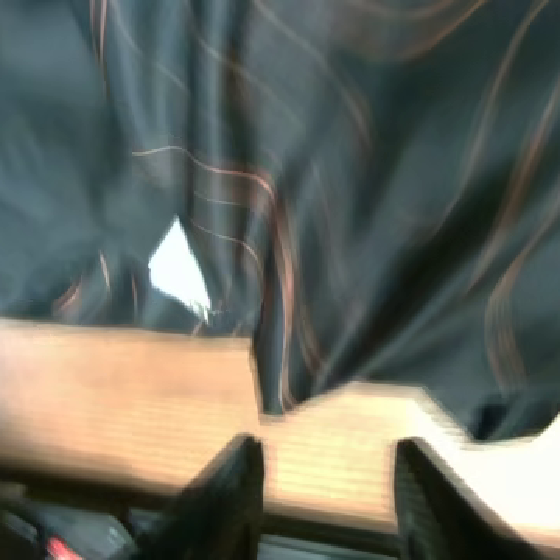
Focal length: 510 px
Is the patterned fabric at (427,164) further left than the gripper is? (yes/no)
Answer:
No.
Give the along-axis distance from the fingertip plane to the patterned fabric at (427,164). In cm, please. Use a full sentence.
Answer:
The along-axis distance from the fingertips to the patterned fabric at (427,164) works out to 8.0 centimetres.
